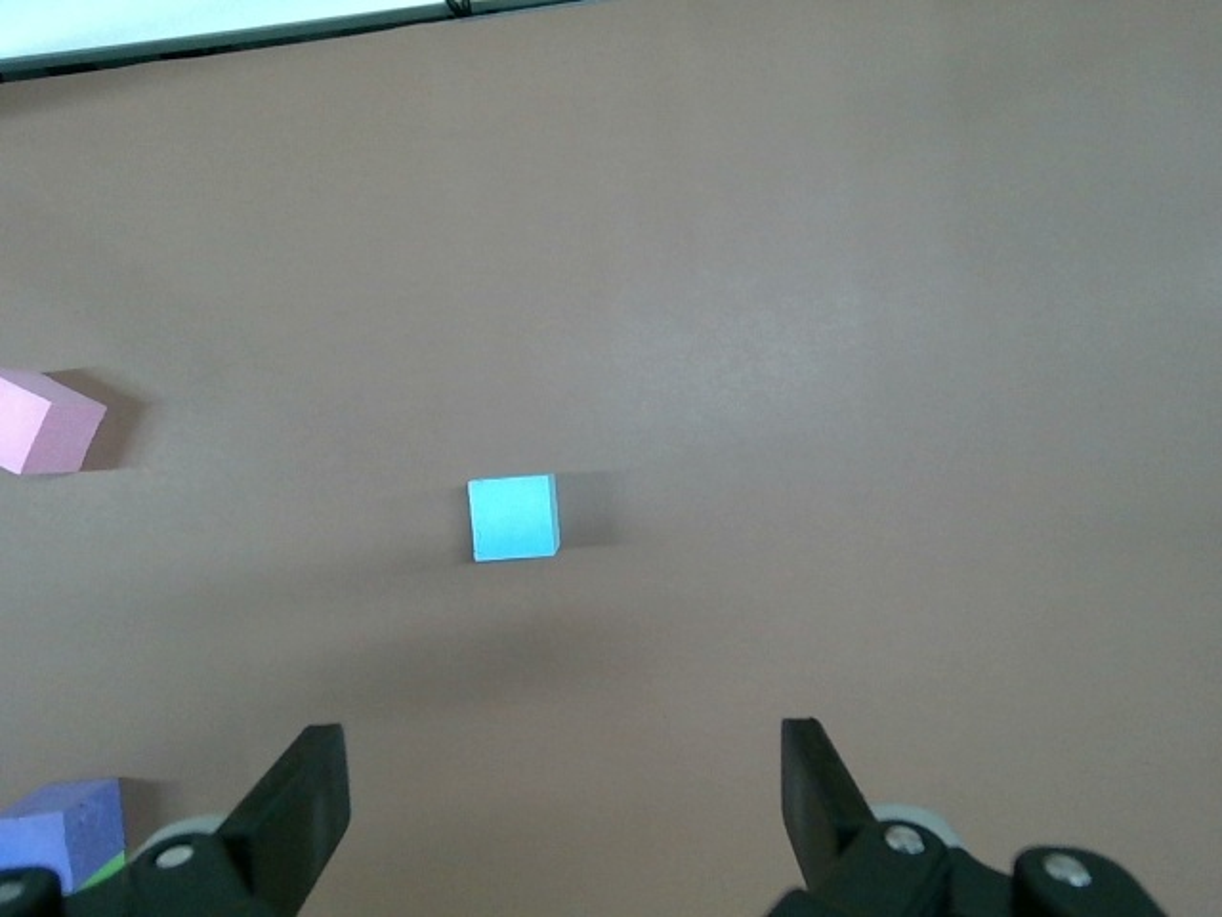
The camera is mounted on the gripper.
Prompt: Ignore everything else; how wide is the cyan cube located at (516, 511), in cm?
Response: 6.3 cm

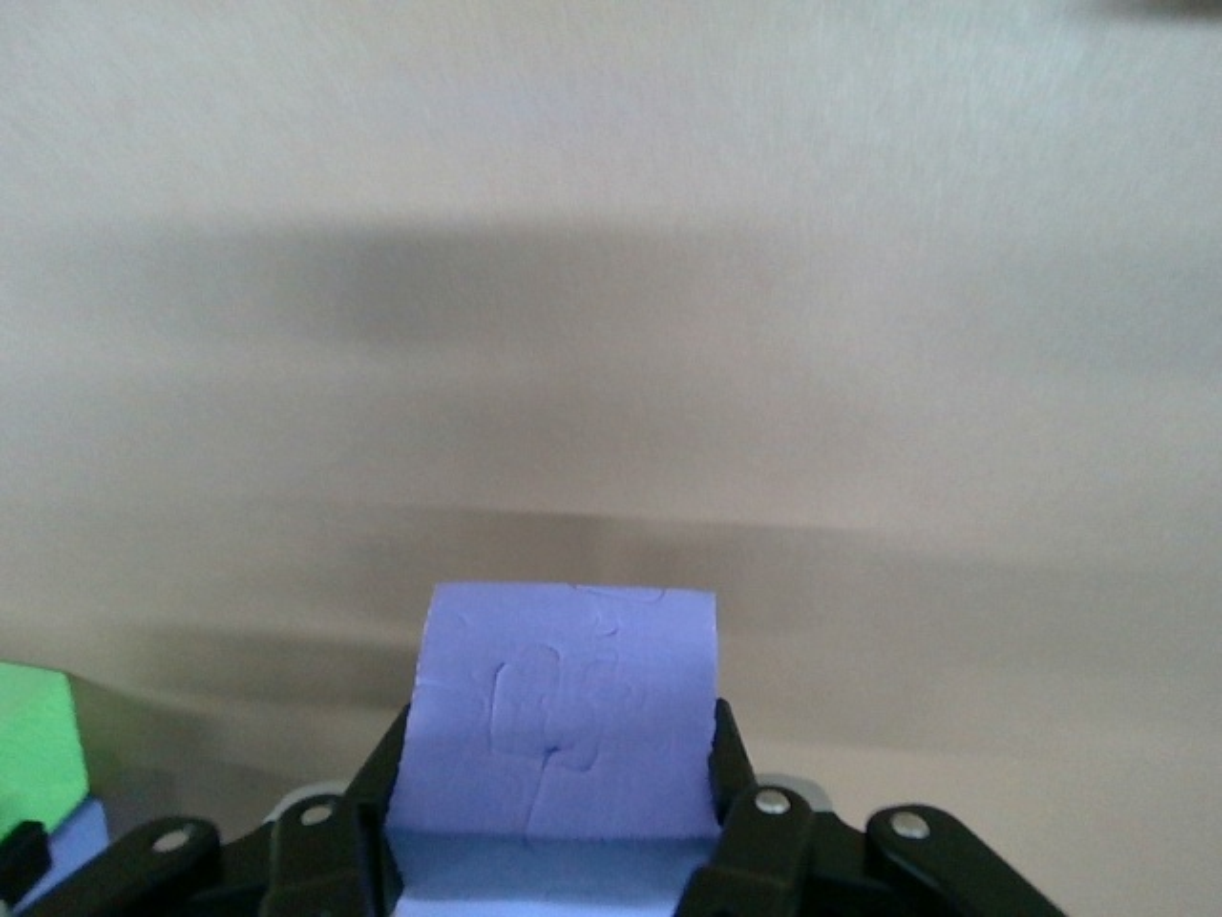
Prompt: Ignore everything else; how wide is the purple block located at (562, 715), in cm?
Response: 5.5 cm

